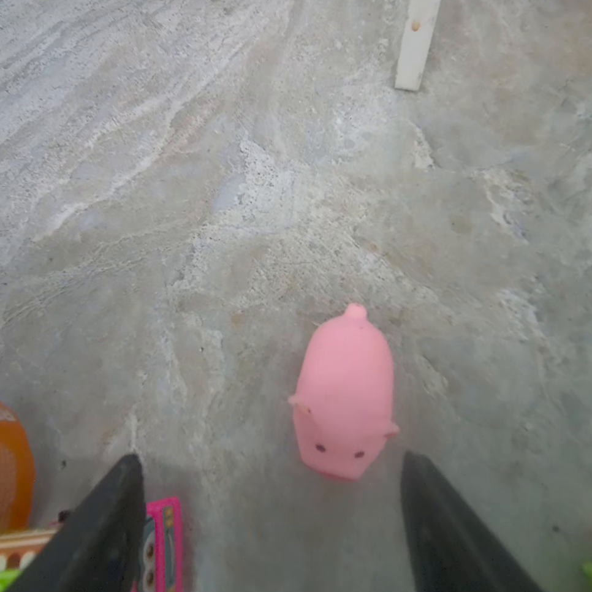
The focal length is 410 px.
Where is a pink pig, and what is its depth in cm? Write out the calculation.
Position in the image: (342, 396)
Edges: (290, 396), (393, 389)
Apparent size = sqrt((393 - 290)^2 + (396 - 389)^2) = 103 px
Real size: about 3.2 cm
Distance from the camera = focal length * real size / apparent size = 410 * 3.2 / 103 = 12.7 cm
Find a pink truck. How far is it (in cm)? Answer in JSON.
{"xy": [162, 550], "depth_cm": 12.2}
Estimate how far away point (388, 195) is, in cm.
17.9
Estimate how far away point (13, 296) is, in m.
0.180
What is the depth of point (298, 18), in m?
0.230
